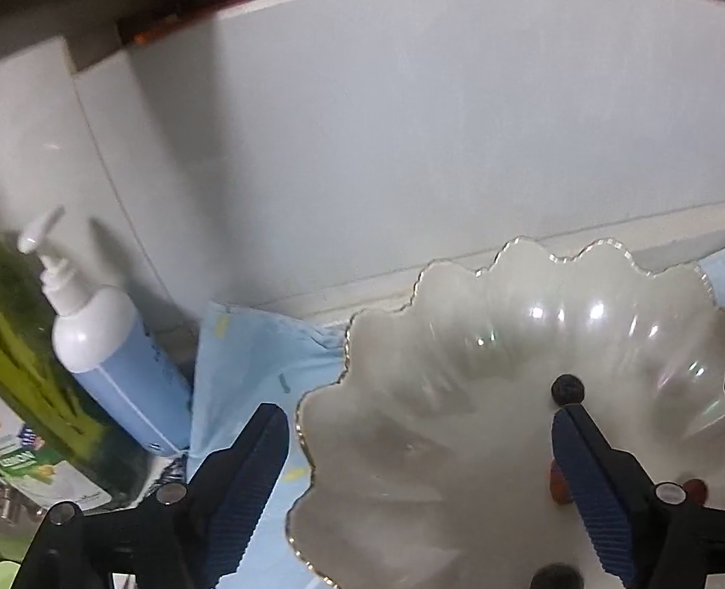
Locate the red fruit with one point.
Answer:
[556,490]

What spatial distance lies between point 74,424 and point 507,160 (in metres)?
0.319

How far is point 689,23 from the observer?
6.94 inches

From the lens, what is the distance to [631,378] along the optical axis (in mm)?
228

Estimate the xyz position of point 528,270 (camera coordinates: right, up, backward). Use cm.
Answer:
(11.0, 1.6, -26.4)

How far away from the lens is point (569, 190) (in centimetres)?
26.1

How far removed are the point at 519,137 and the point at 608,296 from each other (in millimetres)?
121

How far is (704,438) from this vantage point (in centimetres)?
17.8

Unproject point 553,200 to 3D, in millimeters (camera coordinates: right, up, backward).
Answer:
(131, 66, -265)

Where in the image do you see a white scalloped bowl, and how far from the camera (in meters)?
(465, 352), 0.261 meters

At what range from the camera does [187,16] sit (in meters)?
0.179

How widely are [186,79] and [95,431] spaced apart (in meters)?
0.219

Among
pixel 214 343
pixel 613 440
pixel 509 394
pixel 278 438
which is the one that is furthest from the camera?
pixel 214 343

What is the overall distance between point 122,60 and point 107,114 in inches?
1.26

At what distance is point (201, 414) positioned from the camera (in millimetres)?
265

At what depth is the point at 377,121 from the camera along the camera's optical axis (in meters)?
0.218

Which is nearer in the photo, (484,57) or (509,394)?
(484,57)

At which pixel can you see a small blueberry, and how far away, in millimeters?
(567, 389), 231 millimeters

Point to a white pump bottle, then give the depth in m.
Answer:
[105, 352], 0.203 m

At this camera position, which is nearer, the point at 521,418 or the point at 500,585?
the point at 500,585

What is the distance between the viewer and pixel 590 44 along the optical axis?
19.3 centimetres
